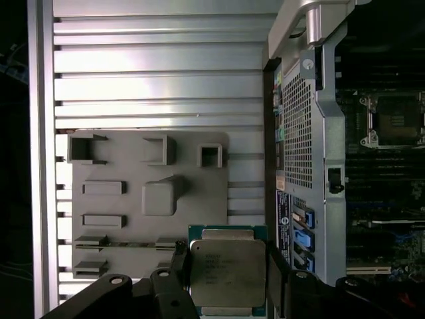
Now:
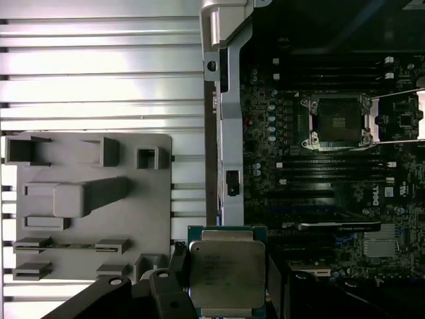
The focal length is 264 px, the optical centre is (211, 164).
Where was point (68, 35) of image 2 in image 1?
[122, 33]
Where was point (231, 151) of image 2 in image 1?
[333, 149]
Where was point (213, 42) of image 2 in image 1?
[309, 40]
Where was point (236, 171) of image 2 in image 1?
[338, 169]
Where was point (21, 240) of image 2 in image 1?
[79, 238]
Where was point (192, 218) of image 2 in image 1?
[248, 216]
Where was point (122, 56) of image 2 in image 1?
[175, 53]
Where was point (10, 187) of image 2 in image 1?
[63, 186]
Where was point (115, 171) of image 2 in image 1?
[170, 169]
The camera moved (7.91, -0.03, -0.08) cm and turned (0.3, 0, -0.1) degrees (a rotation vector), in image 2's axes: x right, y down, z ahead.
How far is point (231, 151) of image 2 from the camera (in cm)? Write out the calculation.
Same point in image 1: (333, 149)
Lens distortion: small
Without the rotation = (333, 149) rotated by (-0.3, 0, 0.1) degrees = (333, 151)
Shift in x = 333 - 231 = 102 px
Pixels from centre = 333 - 211 = 122 px
Depth = (focal length * move right - pixels from centre * move ahead) / shift = (264 * 7.91 - 122 * (-0.08)) / 102 = (2088.24 - (-9.76)) / 102 = 2098 / 102 = 20.6 cm
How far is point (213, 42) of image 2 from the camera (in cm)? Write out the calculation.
Same point in image 1: (309, 40)
Lens distortion: small
Without the rotation = (309, 40) rotated by (-0.3, 0, 0.1) degrees = (309, 42)
Shift in x = 309 - 213 = 96 px
Pixels from centre = 309 - 211 = 98 px
Depth = (focal length * move right - pixels from centre * move ahead) / shift = (264 * 7.91 - 98 * (-0.08)) / 96 = (2088.24 - (-7.84)) / 96 = 2096.08 / 96 = 21.8 cm
